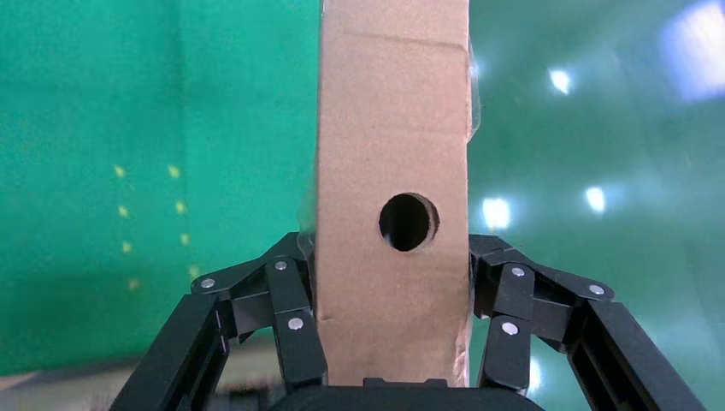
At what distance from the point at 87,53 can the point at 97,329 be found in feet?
1.320

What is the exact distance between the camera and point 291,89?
2.130 ft

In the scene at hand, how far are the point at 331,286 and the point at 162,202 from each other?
0.514 m

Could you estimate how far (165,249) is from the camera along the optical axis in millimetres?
525

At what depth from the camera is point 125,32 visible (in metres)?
0.580

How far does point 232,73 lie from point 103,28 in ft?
0.645

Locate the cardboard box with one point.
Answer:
[392,189]

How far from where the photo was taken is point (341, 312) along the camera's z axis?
11.1cm

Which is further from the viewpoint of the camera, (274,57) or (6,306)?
(274,57)

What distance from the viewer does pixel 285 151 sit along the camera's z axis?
0.617 meters

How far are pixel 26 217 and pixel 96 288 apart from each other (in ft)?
0.419

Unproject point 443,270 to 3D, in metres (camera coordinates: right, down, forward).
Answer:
(0.024, 0.019, 0.116)

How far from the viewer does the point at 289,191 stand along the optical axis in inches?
23.74

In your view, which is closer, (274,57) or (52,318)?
(52,318)

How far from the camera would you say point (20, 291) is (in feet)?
1.512

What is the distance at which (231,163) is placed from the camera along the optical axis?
584mm

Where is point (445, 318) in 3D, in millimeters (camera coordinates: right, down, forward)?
(25, 33, 115)
